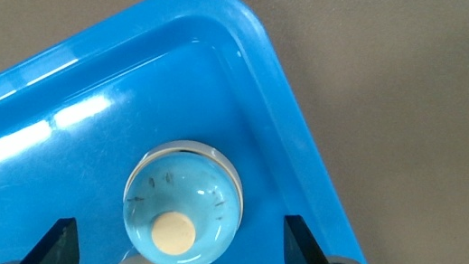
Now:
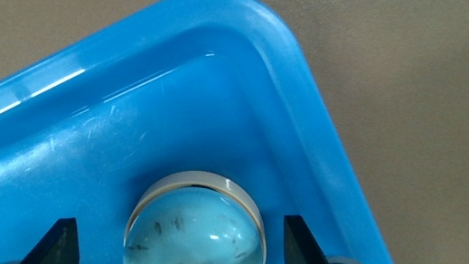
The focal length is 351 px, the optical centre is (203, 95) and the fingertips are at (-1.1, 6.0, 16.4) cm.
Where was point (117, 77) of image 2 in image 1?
[112, 63]
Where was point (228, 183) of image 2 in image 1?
[213, 150]
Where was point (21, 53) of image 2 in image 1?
[33, 42]
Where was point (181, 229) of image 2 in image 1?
[171, 183]
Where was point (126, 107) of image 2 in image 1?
[120, 89]
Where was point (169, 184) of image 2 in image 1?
[161, 150]
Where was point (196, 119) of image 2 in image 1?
[184, 98]
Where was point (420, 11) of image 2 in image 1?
[372, 4]
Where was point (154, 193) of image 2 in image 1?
[148, 158]
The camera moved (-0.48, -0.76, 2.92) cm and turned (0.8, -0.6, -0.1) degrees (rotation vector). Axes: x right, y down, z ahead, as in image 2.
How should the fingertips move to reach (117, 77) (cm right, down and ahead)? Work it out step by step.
Match in image 1: (112, 63)
Lens distortion: small
Without the rotation = (112, 63) rotated by (-0.8, 0.6, 0.1) degrees = (116, 68)
Shift in y = 68 − 77 = -9 px, too small to triangulate
Estimated depth ≈ 14.4 cm
Right of the camera = (x − centre x) × depth / focal length = (117 − 203) × 14.4 / 351 = -3.5 cm
Down from the camera = (y − centre y) × depth / focal length = (77 − 95) × 14.4 / 351 = -0.7 cm
From the fingertips = (right, down, depth) − fingertips = (-3.5, -0.7, 14.4) − (-1.1, 6.0, 16.4) = (-2.4, -6.7, -2.0) cm
Between the fingers? no
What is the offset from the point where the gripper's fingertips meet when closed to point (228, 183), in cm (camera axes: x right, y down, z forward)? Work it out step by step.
Match in image 1: (213, 150)
Lens distortion: small
Without the rotation = (213, 150) rotated by (-0.8, 0.6, 0.1) degrees = (217, 155)
Shift in y = 155 − 183 = -28 px
Pixels from centre = 155 − 95 = 60 px
Depth = (focal length × move down − pixels from centre × move ahead) / shift = (351 × (-0.76) − 60 × 2.92) / (-28) = (-266.76 − 175.2) / (-28) = -441.96 / (-28) = 15.8 cm
Right of the camera = (x − centre x) × depth / focal length = (228 − 203) × 15.8 / 351 = 1.1 cm
Down from the camera = (y − centre y) × depth / focal length = (183 − 95) × 15.8 / 351 = 4.0 cm
From the fingertips = (right, down, depth) − fingertips = (1.1, 4.0, 15.8) − (-1.1, 6.0, 16.4) = (2.2, -2.0, -0.6) cm
Between the fingers? no
